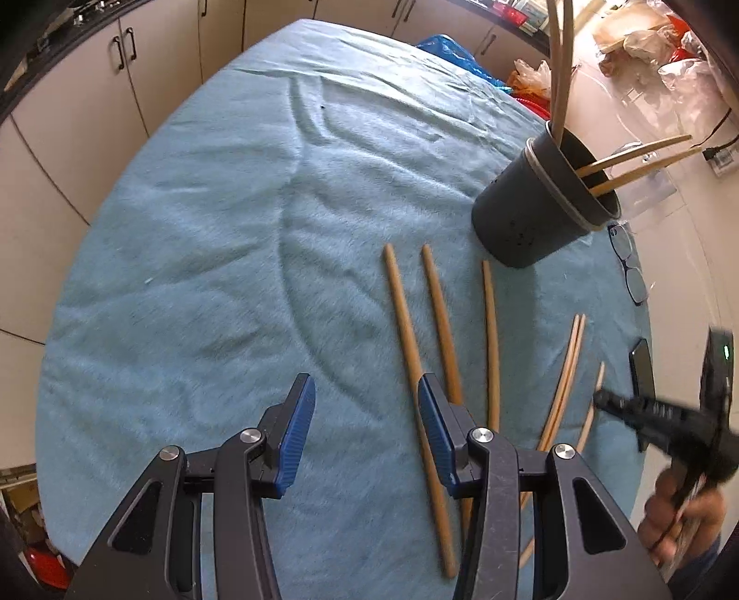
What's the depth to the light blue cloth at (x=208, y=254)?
approximately 14.6 centimetres
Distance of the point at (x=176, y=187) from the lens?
approximately 14.9 centimetres
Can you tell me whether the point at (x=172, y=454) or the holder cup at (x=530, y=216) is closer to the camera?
the point at (x=172, y=454)
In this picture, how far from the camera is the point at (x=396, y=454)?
approximately 14.8 centimetres
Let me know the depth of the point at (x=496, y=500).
approximately 5.0 centimetres
